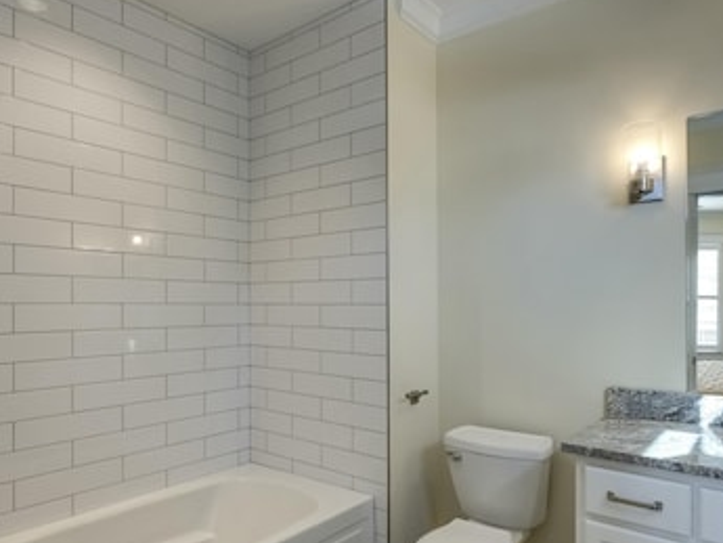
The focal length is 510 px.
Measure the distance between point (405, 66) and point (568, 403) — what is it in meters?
1.65

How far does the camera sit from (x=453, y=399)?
2.39 m

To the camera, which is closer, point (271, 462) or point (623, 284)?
point (623, 284)

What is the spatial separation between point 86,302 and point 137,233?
1.21 ft

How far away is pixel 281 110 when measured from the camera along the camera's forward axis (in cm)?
267

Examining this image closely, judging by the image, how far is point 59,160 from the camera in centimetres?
209

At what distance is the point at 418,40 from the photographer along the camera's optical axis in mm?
2479

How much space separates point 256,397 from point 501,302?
1356 millimetres

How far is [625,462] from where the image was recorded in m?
1.38

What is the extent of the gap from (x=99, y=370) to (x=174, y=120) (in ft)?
3.85

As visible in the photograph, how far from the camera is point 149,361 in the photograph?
2.31 metres

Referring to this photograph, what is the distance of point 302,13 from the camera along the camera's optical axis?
8.20ft

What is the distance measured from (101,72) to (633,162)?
7.08ft

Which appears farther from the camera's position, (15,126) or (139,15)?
(139,15)

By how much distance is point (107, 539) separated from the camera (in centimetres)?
203

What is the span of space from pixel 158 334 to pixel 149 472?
62cm

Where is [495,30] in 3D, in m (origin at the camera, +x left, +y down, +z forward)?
(-0.62, -1.07, 2.39)

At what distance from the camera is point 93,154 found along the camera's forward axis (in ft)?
7.19

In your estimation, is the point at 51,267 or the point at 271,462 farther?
the point at 271,462

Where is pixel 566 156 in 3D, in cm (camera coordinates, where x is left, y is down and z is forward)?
(-86, -46, 212)

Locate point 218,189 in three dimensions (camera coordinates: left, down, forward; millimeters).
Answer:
(700, -388, 2642)
